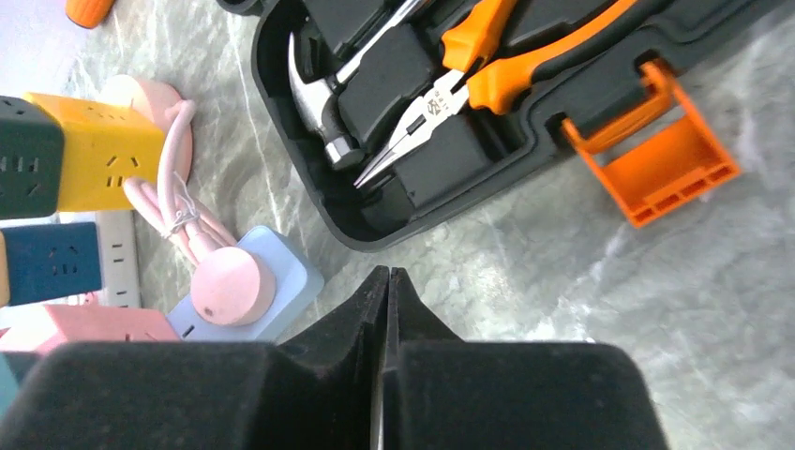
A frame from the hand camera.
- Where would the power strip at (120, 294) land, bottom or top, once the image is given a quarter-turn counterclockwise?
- bottom
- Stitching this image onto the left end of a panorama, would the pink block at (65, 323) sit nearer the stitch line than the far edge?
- no
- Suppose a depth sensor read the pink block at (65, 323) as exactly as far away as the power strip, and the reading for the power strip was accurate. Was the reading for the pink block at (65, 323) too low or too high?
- too high
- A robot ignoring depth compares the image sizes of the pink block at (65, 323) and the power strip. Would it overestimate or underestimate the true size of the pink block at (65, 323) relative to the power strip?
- overestimate
